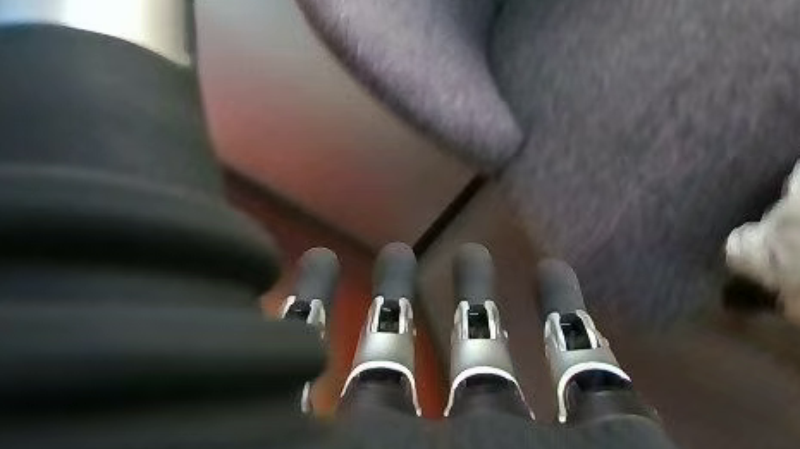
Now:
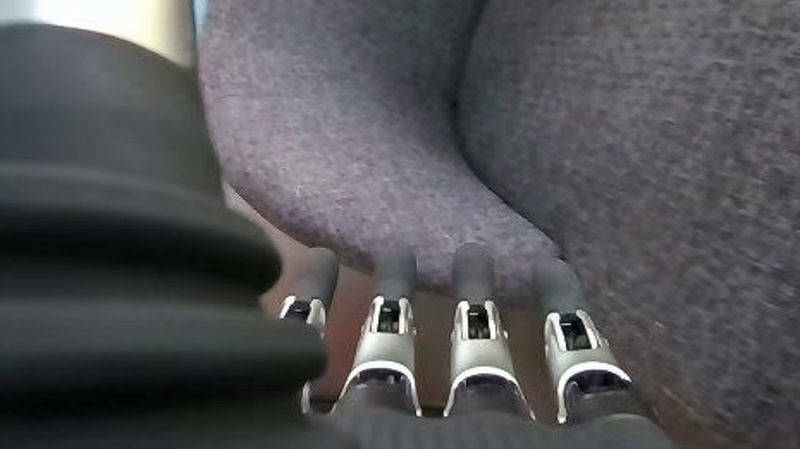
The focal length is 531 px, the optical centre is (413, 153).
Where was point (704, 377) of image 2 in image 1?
[571, 236]
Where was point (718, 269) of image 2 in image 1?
[616, 174]
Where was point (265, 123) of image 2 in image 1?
out of view
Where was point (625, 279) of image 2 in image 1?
[555, 167]
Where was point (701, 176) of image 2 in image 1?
[640, 111]
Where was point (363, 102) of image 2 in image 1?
out of view
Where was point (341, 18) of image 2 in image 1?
out of view
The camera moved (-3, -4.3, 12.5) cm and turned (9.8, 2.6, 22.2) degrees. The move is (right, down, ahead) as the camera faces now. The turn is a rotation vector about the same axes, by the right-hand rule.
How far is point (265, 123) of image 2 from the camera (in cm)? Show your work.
In image 1: out of view, so can't triangulate
Estimated depth ≈ 60.3 cm
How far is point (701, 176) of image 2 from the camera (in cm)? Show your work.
In image 1: (640, 111)
Lens distortion: small
With the camera's turn undone = (640, 111) rotated by (-9.8, -2.6, -22.2) degrees = (596, 124)
Parallax in x = 596 − 701 = -105 px
Pixels from centre = 596 − 413 = 183 px
Depth = (focal length × move right − pixels from centre × move ahead) / parallax = (531 × (-3) − 183 × 12.5) / (-105) = (-1593 − 2287.5) / (-105) = -3880.5 / (-105) = 37.0 cm
